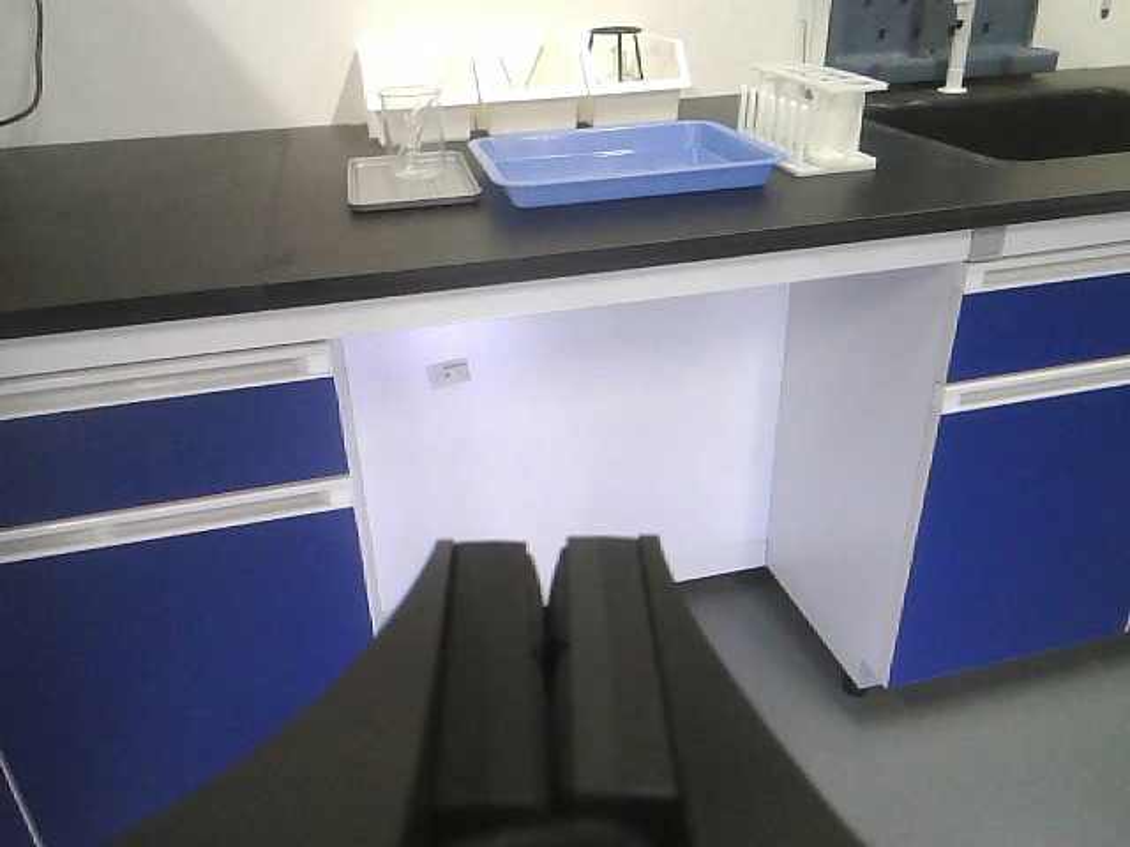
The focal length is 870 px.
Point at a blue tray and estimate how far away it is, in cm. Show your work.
Position in the image: (664, 172)
Endpoints: (486, 174), (773, 149)
Apparent size = sqrt((773 - 486)^2 + (174 - 149)^2) = 288 px
Physical size ≈ 32.8 cm
Depth = focal length * physical size / apparent size = 870 * 32.8 / 288 = 99.1 cm
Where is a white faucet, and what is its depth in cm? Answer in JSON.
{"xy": [959, 52], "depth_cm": 142.7}
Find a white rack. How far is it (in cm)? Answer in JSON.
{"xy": [802, 110], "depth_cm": 103.1}
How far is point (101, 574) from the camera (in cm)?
84.0
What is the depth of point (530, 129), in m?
1.264
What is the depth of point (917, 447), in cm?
105.2
